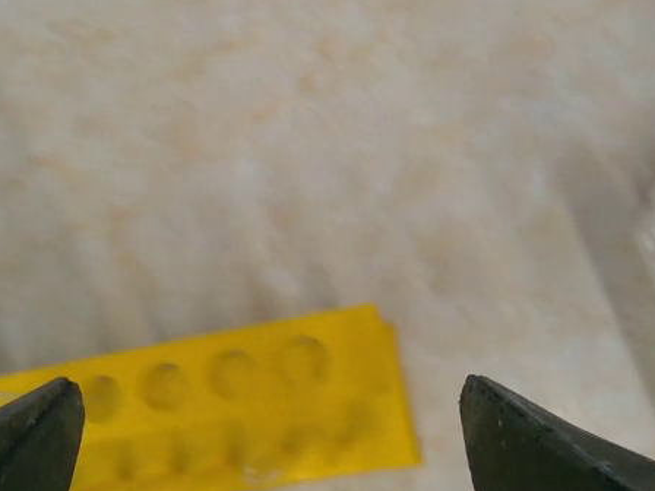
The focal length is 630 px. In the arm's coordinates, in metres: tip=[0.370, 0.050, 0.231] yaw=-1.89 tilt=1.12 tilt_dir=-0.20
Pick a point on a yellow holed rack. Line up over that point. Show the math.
Yellow holed rack: pixel (255, 408)
Going straight down, the gripper lands at: (366, 428)
Gap right in the picture ~ -0.040 m
Gap up in the picture ~ 0.005 m
Picture right, in the arm's axes = (cos(yaw), sin(yaw)) = (cos(-1.89), sin(-1.89)) = (-0.314, -0.949)
Picture up, in the arm's axes = (-sin(yaw), cos(yaw)) = (0.949, -0.314)
Move = gap right * picture right + gap up * picture up = -0.040 * (-0.314, -0.949) + 0.005 * (0.949, -0.314) = (0.017, 0.036) m
Goal = tip + move = (0.370, 0.050) + (0.017, 0.036) = (0.387, 0.086) m
Distance to move = sqrt(0.017**2 + 0.036**2) = 0.040 m
Lined up to begin with (within 0.02 m)? 0.040 >= 0.02, so no
